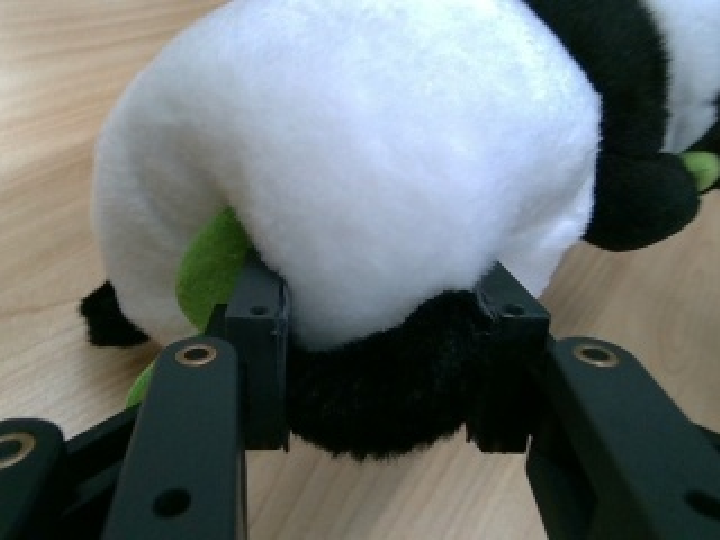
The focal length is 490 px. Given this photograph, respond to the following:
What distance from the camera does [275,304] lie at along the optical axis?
0.259 feet

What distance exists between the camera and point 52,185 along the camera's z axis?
186mm

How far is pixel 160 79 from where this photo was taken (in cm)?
8.6

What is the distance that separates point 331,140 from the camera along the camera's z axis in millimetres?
79

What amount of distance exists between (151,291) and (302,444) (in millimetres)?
85

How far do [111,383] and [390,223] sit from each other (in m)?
0.12

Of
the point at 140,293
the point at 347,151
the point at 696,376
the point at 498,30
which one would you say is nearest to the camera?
the point at 347,151

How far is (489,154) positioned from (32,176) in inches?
7.08

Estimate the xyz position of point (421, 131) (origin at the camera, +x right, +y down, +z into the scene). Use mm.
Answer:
(10, -23, 84)

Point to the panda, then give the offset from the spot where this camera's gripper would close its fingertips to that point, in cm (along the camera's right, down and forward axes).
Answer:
(367, 169), offset (0.2, -1.8, -3.2)

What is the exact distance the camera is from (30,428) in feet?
0.19

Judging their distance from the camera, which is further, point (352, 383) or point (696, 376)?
point (696, 376)

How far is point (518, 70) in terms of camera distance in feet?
0.33

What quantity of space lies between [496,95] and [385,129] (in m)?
0.03

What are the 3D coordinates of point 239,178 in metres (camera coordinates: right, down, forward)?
(-0.021, -0.016, 0.085)

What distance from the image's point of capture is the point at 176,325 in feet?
0.41

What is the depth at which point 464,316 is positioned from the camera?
0.08m

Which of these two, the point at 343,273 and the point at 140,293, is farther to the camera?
the point at 140,293
